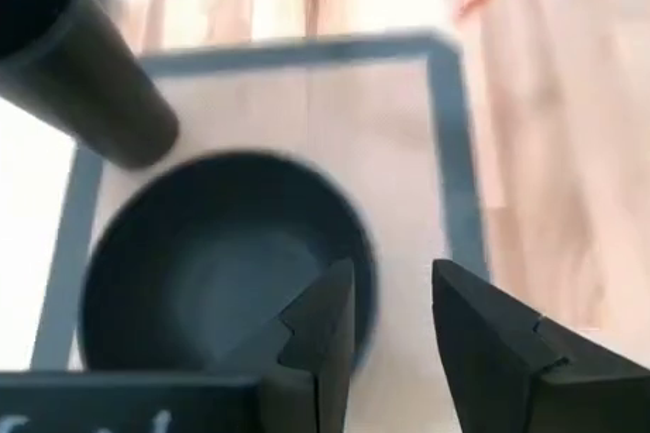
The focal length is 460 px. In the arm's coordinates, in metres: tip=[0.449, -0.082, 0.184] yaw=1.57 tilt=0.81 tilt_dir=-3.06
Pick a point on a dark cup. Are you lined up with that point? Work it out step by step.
Dark cup: pixel (23, 33)
Spot straight below the gripper: (398, 372)
Error right in the image ≈ -0.205 m
Error up in the image ≈ 0.170 m
Image right, in the arm's axes = (cos(yaw), sin(yaw)) = (cos(1.57), sin(1.57)) = (0.001, 1.000)
Image up, in the arm's axes = (-sin(yaw), cos(yaw)) = (-1.000, 0.001)
Move = error right × image right + error up × image up = -0.205 × (0.001, 1.000) + 0.170 × (-1.000, 0.001) = (-0.170, -0.205) m
Goal = tip + move = (0.449, -0.082) + (-0.170, -0.205) = (0.279, -0.287) m
Distance to move = √((-0.170)² + (-0.205)²) = 0.266 m
Lined up (within 0.02 m)? 0.266 ≥ 0.02, so no
